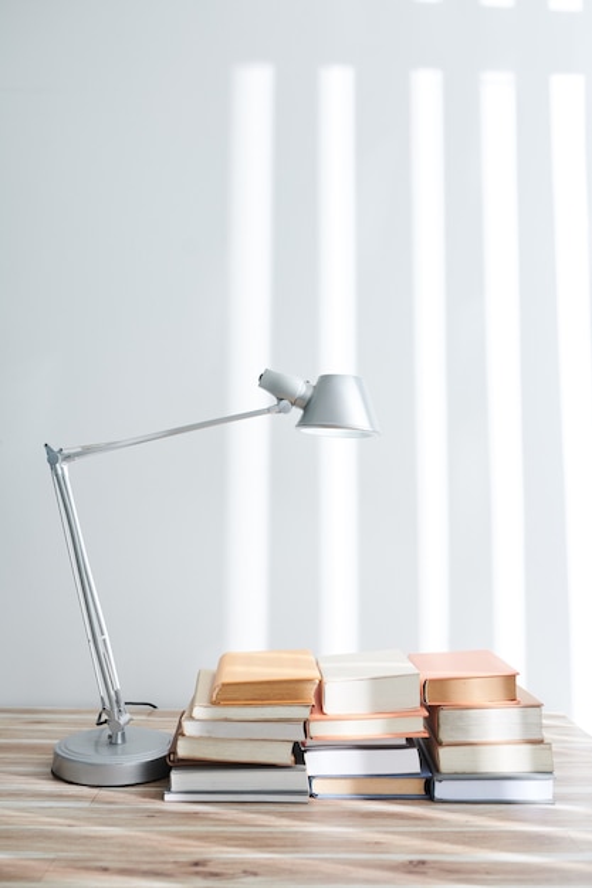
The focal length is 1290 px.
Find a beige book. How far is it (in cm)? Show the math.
Pixel: (266, 677)
Edge pixels: (213, 681), (320, 674)
Apparent size = √((320 - 213)² + (681 - 674)²) = 107 px
Physical size ≈ 15.5 cm
Distance = focal length × physical size / apparent size = 1290 × 15.5 / 107 = 186.9 cm
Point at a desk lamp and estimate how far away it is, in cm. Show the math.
Pixel: (114, 719)
Edge pixels: (54, 773), (287, 376)
Apparent size = √((287 - 54)² + (773 - 376)²) = 460 px
Physical size ≈ 68.6 cm
Distance = focal length × physical size / apparent size = 1290 × 68.6 / 460 = 192.4 cm
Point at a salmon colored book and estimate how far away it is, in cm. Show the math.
Pixel: (366, 725)
Edge pixels: (307, 726), (423, 724)
Apparent size = √((423 - 307)² + (726 - 724)²) = 116 px
Physical size ≈ 16.8 cm
Distance = focal length × physical size / apparent size = 1290 × 16.8 / 116 = 186.8 cm
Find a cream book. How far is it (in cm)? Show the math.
Pixel: (230, 751)
Edge pixels: (171, 749), (293, 752)
Apparent size = √((293 - 171)² + (752 - 749)²) = 122 px
Physical size ≈ 17.5 cm
Distance = focal length × physical size / apparent size = 1290 × 17.5 / 122 = 185.0 cm
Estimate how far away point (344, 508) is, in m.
2.43
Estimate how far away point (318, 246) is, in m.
2.47
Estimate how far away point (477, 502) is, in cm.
242.6
